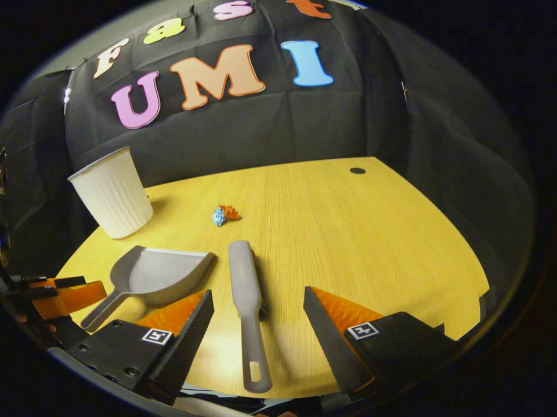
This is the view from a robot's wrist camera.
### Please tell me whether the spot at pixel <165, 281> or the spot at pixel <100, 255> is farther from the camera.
the spot at pixel <100, 255>

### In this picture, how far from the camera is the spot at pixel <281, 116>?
25.8 inches

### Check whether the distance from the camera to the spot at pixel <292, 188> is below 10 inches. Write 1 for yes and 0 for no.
0

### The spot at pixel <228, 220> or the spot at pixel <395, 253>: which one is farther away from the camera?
the spot at pixel <228, 220>

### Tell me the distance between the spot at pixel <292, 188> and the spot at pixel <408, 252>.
14.3 inches

